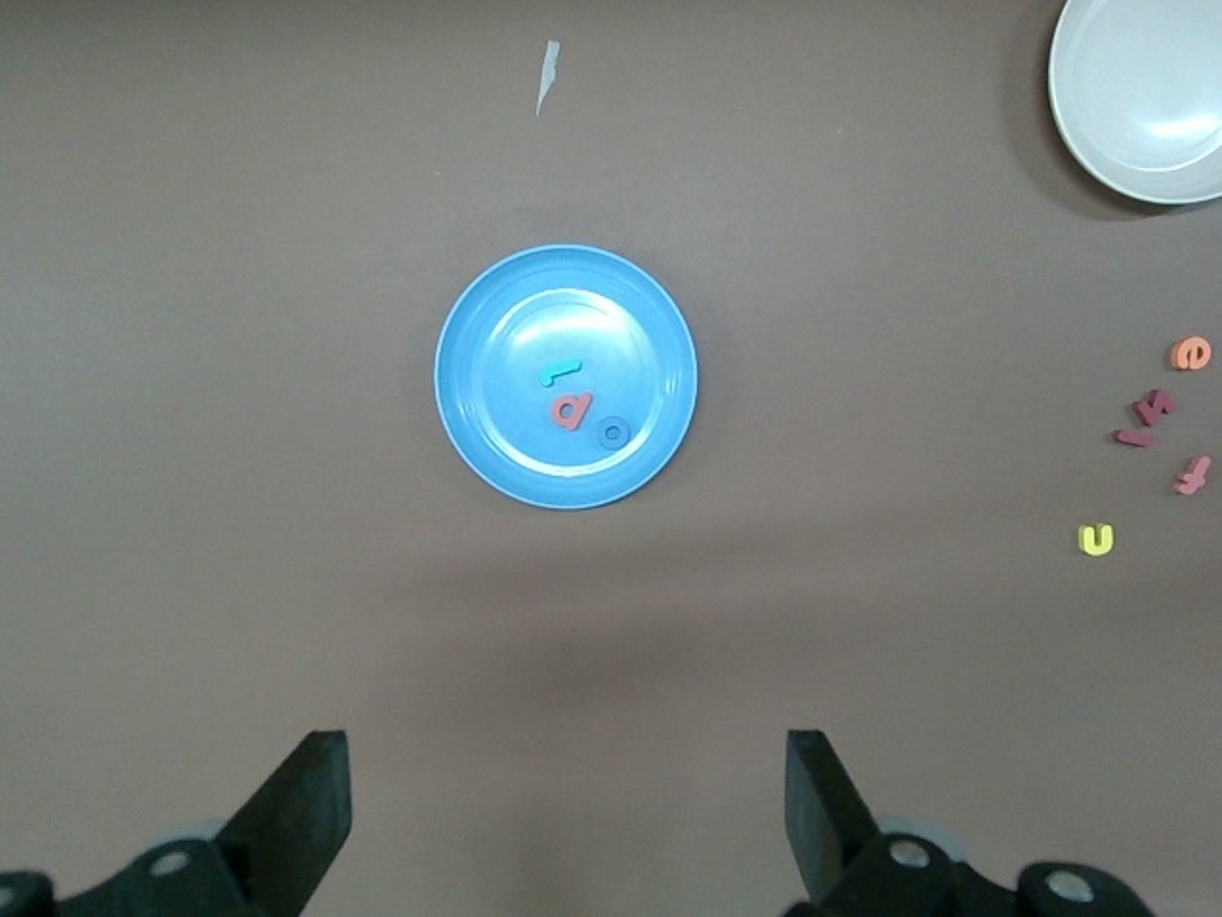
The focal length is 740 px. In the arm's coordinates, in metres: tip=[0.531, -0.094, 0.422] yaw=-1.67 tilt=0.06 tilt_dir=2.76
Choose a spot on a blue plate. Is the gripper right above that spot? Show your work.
Blue plate: at (566, 352)
Where the gripper would land: (613, 466)
Gap right in the image ≈ -0.035 m
Gap up in the image ≈ 0.088 m
Image right, in the arm's axes = (cos(yaw), sin(yaw)) = (cos(-1.67), sin(-1.67)) = (-0.099, -0.995)
Image up, in the arm's axes = (-sin(yaw), cos(yaw)) = (0.995, -0.099)
Move = gap right × image right + gap up × image up = -0.035 × (-0.099, -0.995) + 0.088 × (0.995, -0.099) = (0.091, 0.026) m
Target = tip + move = (0.531, -0.094) + (0.091, 0.026) = (0.622, -0.068) m
Length of the move = √(0.091² + 0.026²) = 0.095 m
Lined up (within 0.02 m)? 0.095 ≥ 0.02, so no
